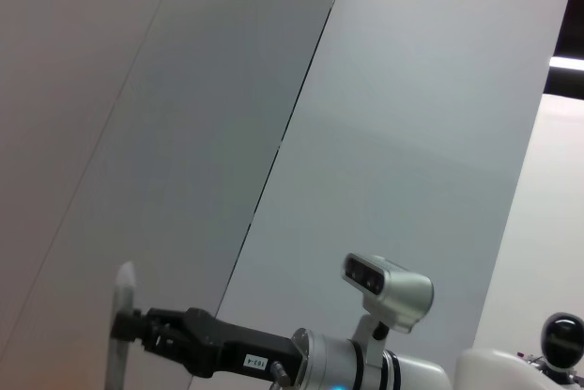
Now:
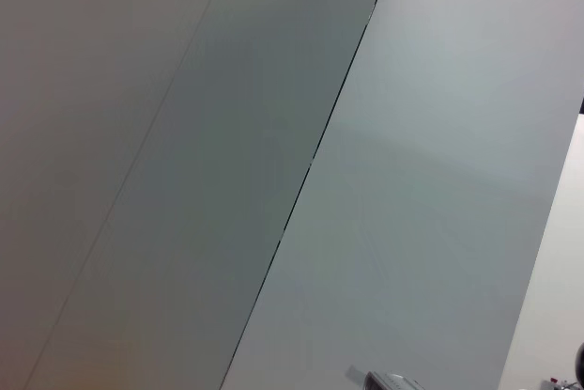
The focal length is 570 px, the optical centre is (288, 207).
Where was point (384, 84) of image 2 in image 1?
[350, 68]
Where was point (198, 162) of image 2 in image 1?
[161, 152]
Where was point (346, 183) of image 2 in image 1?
[314, 170]
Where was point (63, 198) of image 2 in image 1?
[17, 196]
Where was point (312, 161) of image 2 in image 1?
[279, 148]
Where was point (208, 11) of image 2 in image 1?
out of view
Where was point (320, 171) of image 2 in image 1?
[287, 158]
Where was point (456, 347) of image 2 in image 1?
[425, 331]
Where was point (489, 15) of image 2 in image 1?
out of view
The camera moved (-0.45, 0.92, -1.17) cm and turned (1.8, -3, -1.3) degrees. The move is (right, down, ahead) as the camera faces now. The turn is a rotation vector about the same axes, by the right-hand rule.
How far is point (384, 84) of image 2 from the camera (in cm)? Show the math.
In image 1: (350, 68)
Lens distortion: small
Corrected for the turn = (350, 68) rotated by (-1.8, 3, 1.3) degrees = (383, 88)
Disparity in y = 88 - 84 = 4 px, too small to triangulate
Depth: about 104.3 cm
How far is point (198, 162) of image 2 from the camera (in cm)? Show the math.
In image 1: (161, 152)
Lens distortion: small
Corrected for the turn = (161, 152) rotated by (-1.8, 3, 1.3) degrees = (193, 168)
Disparity in y = 168 - 162 = 6 px, too small to triangulate
Depth: about 74.1 cm
